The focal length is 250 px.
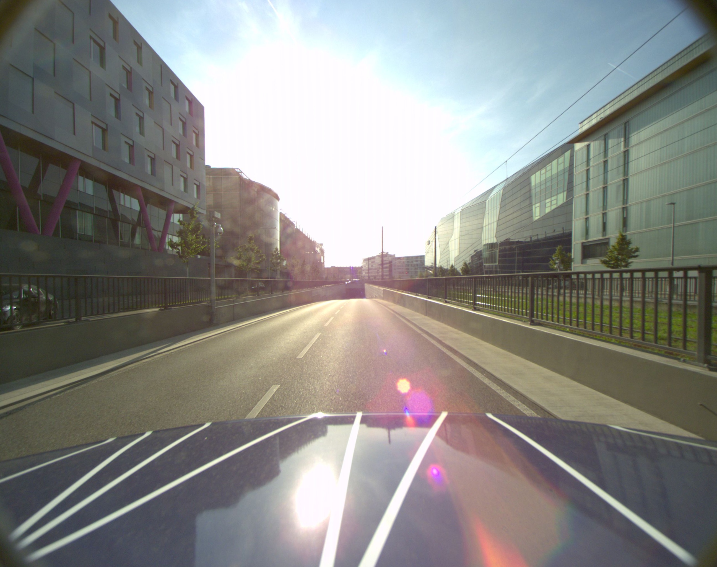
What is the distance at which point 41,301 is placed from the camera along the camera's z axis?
482cm

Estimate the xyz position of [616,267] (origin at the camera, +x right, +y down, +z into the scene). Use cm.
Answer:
(2937, -218, 2878)

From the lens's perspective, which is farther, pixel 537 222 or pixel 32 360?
pixel 537 222

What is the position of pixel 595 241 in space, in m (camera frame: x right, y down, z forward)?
(34.27, -6.46, 36.62)

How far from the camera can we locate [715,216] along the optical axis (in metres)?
24.3

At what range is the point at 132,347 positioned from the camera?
21.3 ft

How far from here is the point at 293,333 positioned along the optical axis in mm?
9093

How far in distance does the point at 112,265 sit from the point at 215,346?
84.1ft

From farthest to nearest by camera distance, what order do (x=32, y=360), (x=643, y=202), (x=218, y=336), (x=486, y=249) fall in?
(x=486, y=249) > (x=643, y=202) > (x=218, y=336) > (x=32, y=360)

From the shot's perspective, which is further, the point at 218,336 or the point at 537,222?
the point at 537,222

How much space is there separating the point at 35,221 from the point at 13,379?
23.4m

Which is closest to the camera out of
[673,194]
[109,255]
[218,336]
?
[218,336]

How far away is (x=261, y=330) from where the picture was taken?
1001 centimetres

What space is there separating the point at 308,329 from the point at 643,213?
4288cm

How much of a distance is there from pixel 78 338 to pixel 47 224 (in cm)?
2335

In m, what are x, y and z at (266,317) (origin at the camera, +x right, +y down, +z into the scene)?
(-5.36, 1.76, 14.46)

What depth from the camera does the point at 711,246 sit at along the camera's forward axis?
2453cm

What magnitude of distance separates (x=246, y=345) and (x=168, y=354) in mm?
1851

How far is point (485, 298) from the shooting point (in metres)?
6.75

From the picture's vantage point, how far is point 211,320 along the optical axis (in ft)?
31.9

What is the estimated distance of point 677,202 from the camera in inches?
1071

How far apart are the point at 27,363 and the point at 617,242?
42701 millimetres

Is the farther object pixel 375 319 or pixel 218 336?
pixel 375 319
